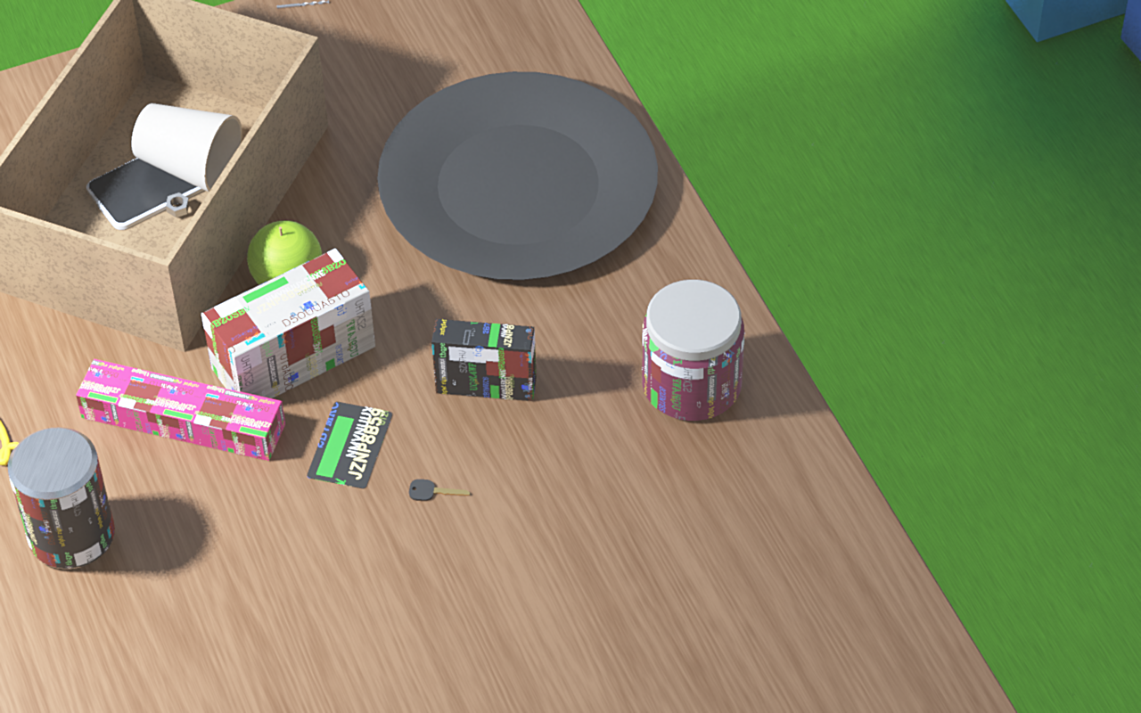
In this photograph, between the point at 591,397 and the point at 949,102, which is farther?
the point at 949,102

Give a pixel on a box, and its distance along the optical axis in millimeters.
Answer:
(484,359), 2460 millimeters

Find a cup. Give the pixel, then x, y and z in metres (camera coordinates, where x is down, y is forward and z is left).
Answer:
(186, 142), at (-0.198, 2.601, 0.354)

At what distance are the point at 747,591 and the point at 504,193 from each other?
0.494 metres

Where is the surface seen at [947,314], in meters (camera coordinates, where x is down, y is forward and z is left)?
(-0.052, 3.451, -0.461)

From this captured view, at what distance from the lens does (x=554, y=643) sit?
2341mm

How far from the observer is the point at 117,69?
105.89 inches

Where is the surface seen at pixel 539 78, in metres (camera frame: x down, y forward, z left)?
(-0.268, 2.720, 0.030)

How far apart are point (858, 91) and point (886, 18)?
14.2 cm

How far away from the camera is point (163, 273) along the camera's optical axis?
2.457 meters

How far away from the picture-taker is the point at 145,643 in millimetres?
2347

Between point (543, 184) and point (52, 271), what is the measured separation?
0.466 m

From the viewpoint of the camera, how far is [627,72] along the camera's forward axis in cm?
371.5

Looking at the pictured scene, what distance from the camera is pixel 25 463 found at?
2329 mm

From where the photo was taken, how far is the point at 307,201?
8.698ft

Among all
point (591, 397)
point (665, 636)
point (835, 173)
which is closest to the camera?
point (665, 636)

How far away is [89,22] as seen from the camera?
378.7cm

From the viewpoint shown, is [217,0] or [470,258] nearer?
[470,258]

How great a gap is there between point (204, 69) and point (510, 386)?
0.482 metres
